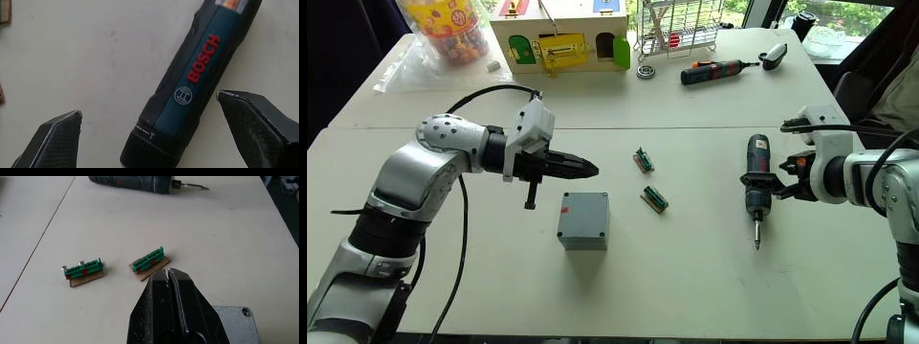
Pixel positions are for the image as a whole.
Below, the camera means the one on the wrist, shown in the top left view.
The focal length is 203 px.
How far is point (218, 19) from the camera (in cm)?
12.8
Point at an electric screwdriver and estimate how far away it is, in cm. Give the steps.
Location: (191, 81)
Opposite edges: (167, 68), (213, 93)
Apparent size = √((213 − 167)² + (93 − 68)²) = 52 px
Physical size ≈ 3.4 cm
Distance = focal length × physical size / apparent size = 203 × 3.4 / 52 = 13.3 cm
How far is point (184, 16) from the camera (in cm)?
16.5
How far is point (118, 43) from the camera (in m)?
0.169
